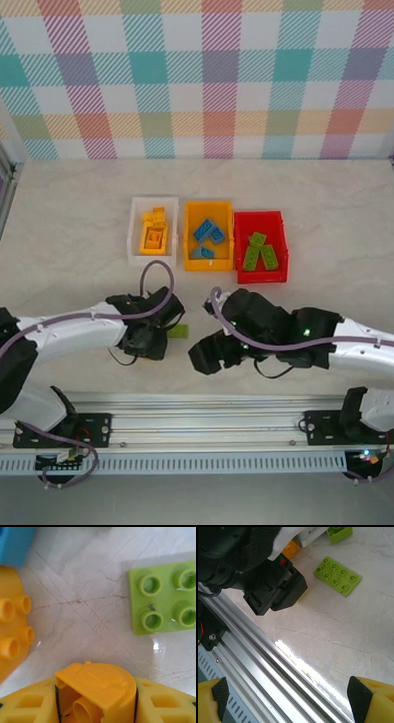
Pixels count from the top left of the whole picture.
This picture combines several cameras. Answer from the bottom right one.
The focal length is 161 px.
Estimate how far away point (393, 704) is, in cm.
6.1
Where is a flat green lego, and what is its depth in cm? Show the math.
Pixel: (338, 575)
Edge pixels: (330, 586), (344, 566)
Size in the image = sqrt((344 - 330)^2 + (586 - 566)^2) = 24 px
Actual size ≈ 3.4 cm
Depth = focal length * actual size / size in the image = 161 * 3.4 / 24 = 22.8 cm
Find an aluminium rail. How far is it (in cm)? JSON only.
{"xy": [258, 662], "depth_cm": 28.8}
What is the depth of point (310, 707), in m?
0.237
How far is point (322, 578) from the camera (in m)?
0.238
